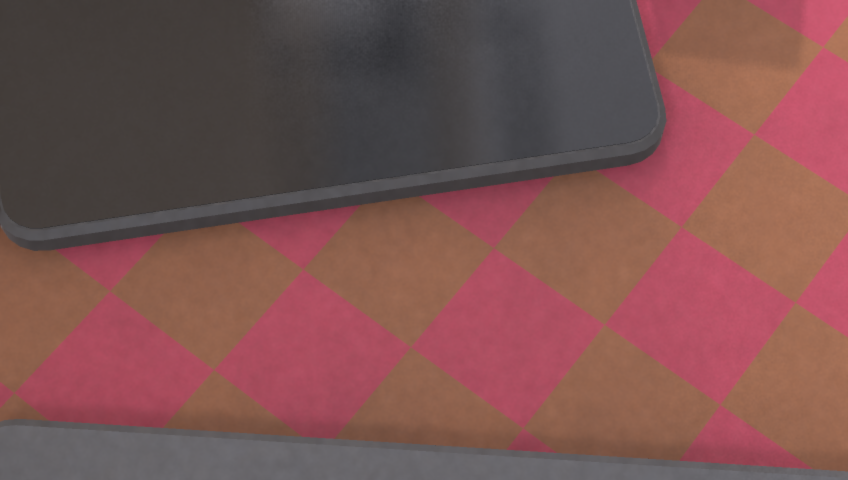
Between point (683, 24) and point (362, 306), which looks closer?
point (362, 306)

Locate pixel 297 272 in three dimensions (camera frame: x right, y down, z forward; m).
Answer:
(-0.026, 0.007, 0.347)

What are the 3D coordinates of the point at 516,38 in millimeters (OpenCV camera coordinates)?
(20, -44, 363)

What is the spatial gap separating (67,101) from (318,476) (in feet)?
0.331

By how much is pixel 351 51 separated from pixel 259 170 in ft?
0.114

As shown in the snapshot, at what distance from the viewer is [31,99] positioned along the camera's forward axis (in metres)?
0.355

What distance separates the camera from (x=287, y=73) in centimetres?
35.8

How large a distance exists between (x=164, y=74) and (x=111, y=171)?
0.084ft

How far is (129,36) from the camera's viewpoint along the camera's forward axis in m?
0.362

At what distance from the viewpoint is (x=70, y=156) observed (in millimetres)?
349

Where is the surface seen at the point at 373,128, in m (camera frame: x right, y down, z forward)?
(-0.011, -0.024, 0.353)

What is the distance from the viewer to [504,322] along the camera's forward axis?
343 millimetres

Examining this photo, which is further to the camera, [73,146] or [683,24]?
[683,24]

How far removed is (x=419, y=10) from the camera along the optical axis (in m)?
0.366

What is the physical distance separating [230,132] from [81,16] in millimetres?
45

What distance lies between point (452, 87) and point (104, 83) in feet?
0.245

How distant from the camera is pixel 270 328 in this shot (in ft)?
1.120

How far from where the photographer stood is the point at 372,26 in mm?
364

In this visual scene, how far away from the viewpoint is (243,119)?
353mm

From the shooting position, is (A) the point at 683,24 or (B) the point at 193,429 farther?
(A) the point at 683,24

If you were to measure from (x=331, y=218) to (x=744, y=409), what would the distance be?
0.309 feet
